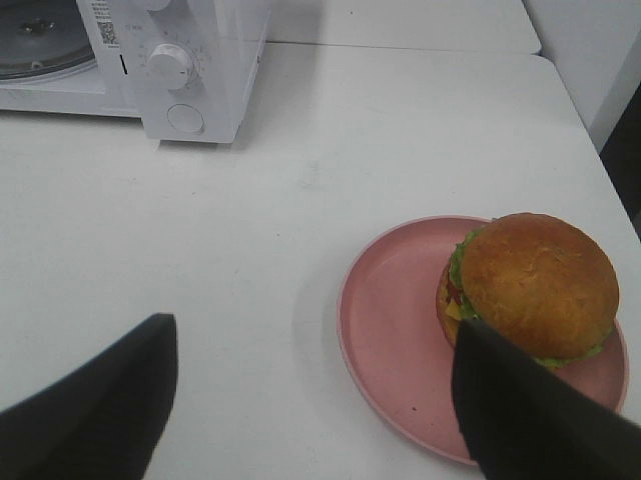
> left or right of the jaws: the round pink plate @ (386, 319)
Should be right.
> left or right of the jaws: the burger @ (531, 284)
Should be right.
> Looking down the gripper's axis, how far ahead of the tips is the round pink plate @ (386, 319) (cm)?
About 24.6cm along the axis.
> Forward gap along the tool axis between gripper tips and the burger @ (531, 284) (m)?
0.179m ahead.
